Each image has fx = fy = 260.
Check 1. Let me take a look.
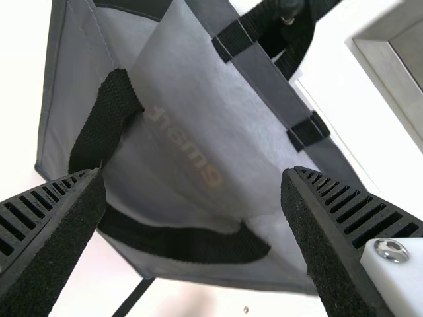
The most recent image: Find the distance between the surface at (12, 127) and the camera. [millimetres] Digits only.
454

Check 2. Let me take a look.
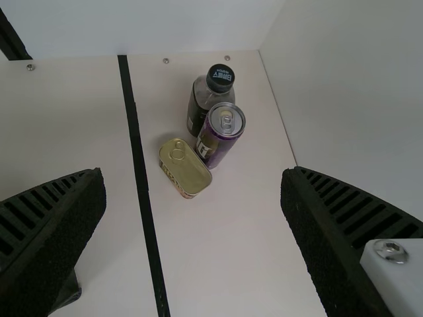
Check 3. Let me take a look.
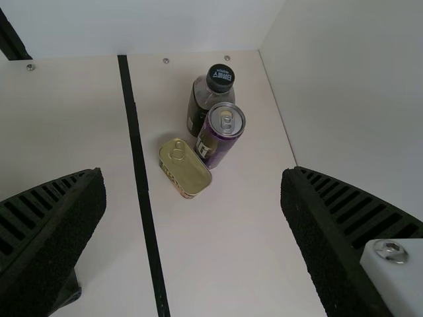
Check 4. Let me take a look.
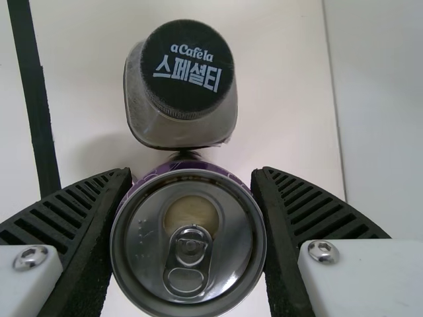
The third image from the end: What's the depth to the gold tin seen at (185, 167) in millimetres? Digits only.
436

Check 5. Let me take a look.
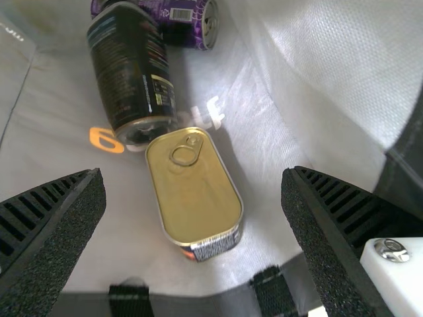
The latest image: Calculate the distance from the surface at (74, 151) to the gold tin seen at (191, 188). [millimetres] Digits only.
157

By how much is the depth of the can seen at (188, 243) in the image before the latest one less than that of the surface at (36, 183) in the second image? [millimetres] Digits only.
334

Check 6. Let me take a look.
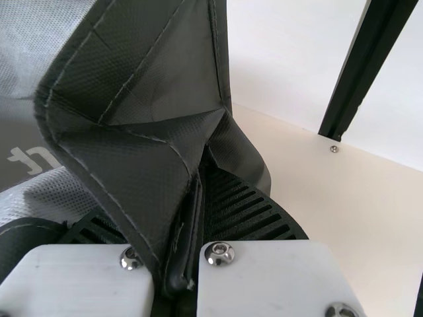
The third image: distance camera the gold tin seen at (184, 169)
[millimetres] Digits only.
435

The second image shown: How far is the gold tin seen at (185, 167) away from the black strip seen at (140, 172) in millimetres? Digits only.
89

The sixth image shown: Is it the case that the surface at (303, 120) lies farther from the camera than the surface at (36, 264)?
yes

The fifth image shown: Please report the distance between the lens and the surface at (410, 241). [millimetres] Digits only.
62

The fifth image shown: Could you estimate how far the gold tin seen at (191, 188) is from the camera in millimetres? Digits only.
197

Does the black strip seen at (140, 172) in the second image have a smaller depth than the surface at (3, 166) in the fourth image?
no

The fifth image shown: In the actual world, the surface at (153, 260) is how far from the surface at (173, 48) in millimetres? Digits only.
256

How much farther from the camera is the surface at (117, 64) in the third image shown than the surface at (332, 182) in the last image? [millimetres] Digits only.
107

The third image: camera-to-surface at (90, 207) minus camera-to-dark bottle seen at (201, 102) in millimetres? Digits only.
-301

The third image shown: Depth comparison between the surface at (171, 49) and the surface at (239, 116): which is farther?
surface at (171, 49)

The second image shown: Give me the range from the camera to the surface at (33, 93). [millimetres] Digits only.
472

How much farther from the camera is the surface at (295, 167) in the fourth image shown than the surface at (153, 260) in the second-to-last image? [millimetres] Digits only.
67

